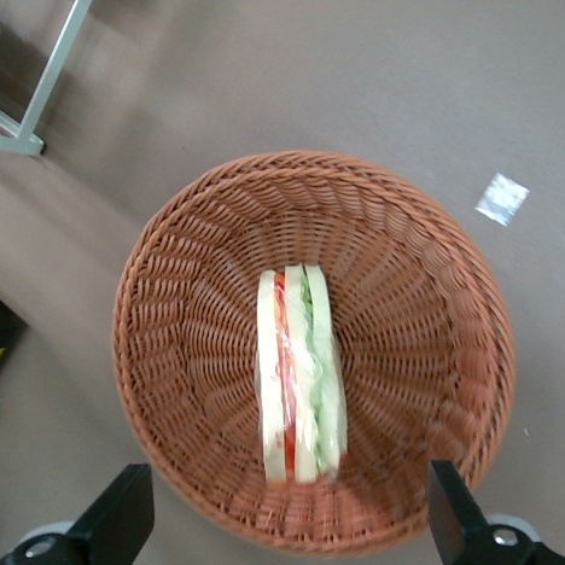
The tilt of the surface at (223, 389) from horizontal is 4 deg.
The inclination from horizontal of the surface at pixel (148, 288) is 59 deg.
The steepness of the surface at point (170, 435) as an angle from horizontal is 58 deg.
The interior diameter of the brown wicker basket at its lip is 27 centimetres.
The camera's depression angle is 72 deg.
